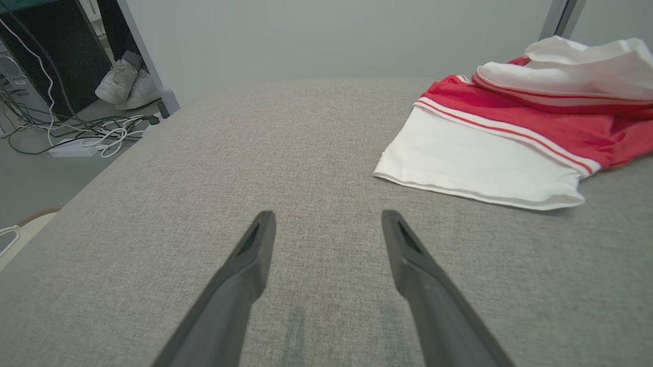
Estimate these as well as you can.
Q: What is the depth value of point (170, 17)? Answer in a sentence.
A: It's about 25.5 in away.
Q: What is the depth value of point (621, 96)? Answer in a sentence.
A: It's about 7.2 in away.
Q: What is the depth value of point (380, 202)? Answer in a sentence.
A: It's about 7.5 in away.
Q: What is the depth value of point (347, 337)? Answer in a sentence.
A: It's about 5.2 in away.
